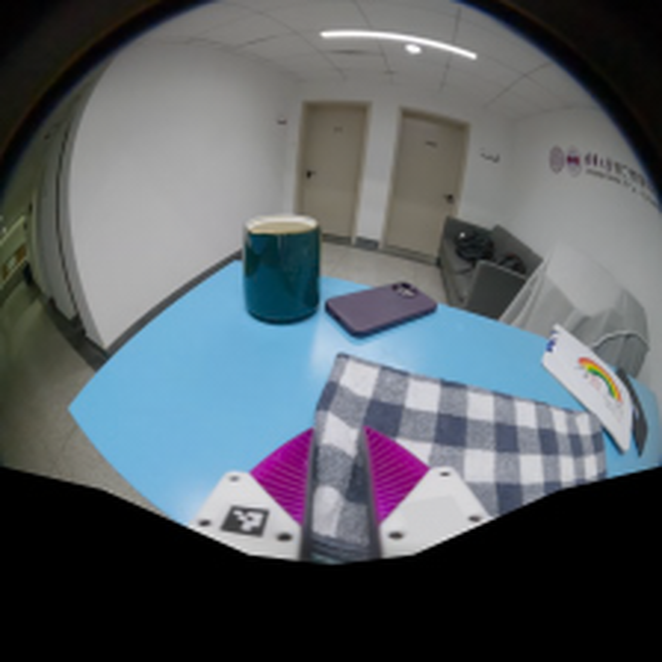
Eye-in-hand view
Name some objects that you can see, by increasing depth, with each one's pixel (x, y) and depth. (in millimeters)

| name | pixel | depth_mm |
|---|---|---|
| teal ceramic mug | [279, 252] | 272 |
| purple smartphone | [379, 308] | 352 |
| gray sofa | [486, 288] | 1466 |
| black bag | [474, 246] | 2231 |
| beige door | [430, 155] | 2664 |
| beige door | [329, 172] | 3166 |

